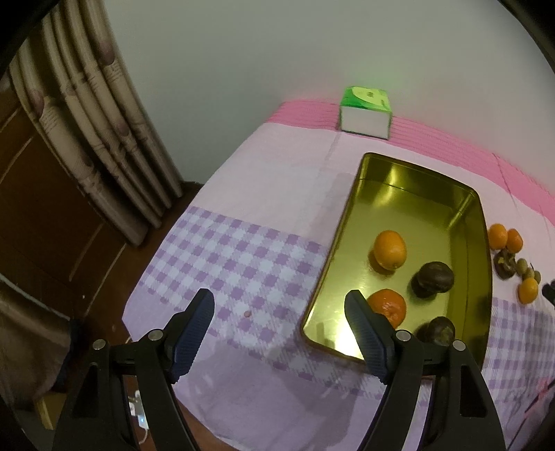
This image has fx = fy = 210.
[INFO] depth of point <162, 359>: 6.1 centimetres
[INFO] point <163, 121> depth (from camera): 71.1 centimetres
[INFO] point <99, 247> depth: 81.7 centimetres
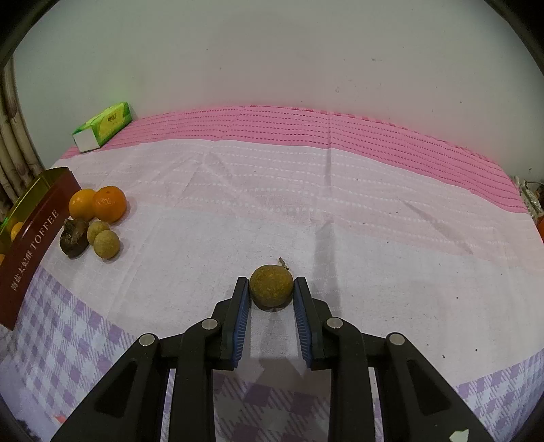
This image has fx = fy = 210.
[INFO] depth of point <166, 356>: 6.2 centimetres
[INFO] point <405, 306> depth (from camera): 11.6 centimetres
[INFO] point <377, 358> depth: 6.2 centimetres
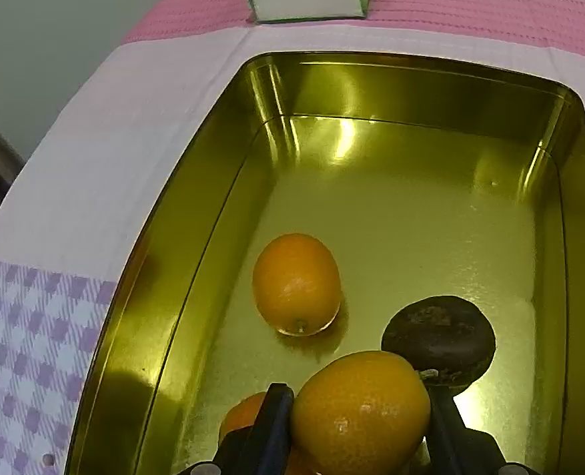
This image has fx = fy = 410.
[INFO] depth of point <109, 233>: 22.6 centimetres
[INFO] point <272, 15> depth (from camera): 31.8 centimetres
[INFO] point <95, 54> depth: 56.9 centimetres
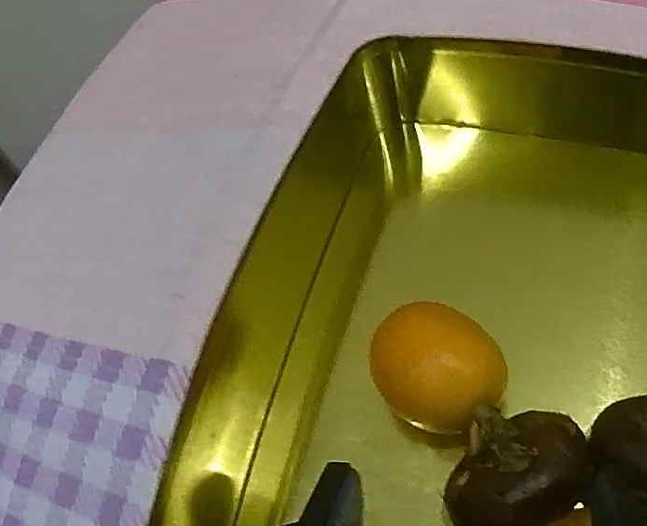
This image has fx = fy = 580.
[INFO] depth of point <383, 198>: 22.3 centimetres
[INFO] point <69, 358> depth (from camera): 22.8 centimetres
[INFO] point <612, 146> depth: 21.0 centimetres
